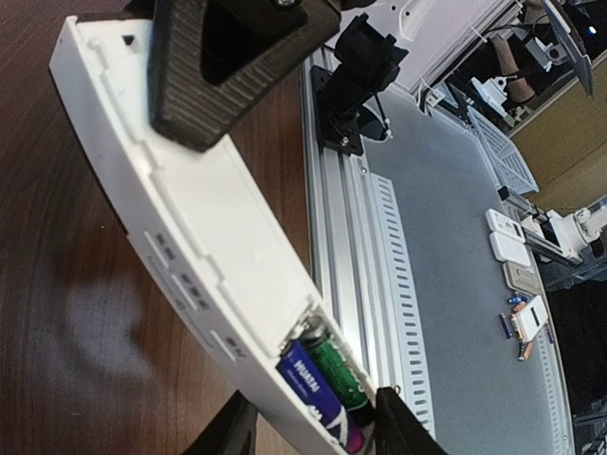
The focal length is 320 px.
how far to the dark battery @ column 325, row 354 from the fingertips 0.9 in.
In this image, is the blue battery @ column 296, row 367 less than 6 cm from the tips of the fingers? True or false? True.
